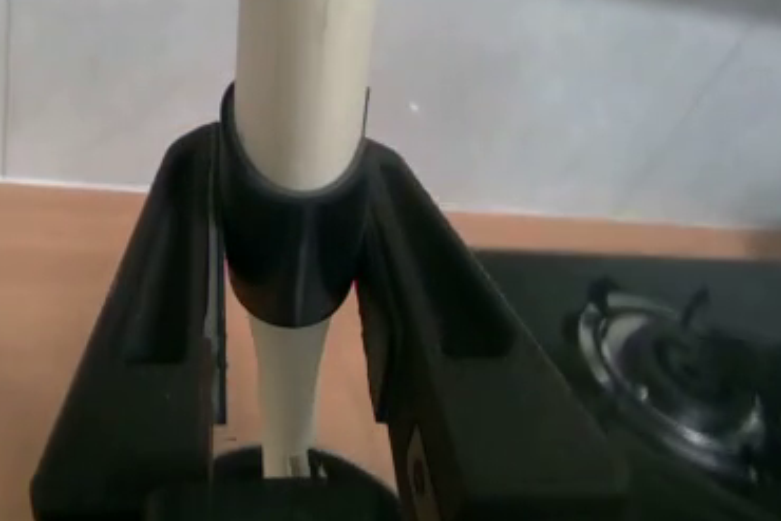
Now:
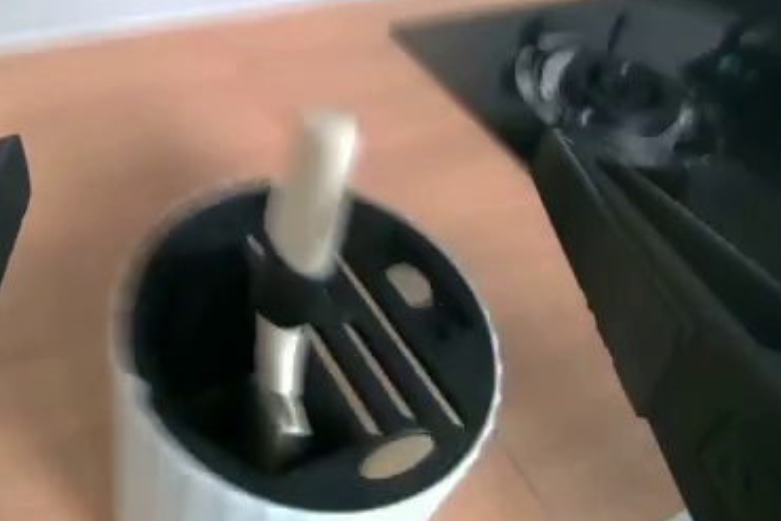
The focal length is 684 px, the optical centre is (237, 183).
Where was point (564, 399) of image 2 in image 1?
out of view
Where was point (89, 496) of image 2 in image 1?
out of view
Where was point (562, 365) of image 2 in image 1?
out of view
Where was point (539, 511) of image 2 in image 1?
out of view
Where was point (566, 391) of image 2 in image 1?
out of view
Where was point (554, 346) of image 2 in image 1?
out of view
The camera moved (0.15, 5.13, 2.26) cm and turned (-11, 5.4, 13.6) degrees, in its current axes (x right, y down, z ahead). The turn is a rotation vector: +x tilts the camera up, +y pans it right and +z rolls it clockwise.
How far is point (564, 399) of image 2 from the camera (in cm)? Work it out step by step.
In image 1: out of view, so can't triangulate
Estimated depth ≈ 49.0 cm
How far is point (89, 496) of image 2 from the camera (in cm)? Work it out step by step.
In image 1: out of view, so can't triangulate
Estimated depth ≈ 39.2 cm
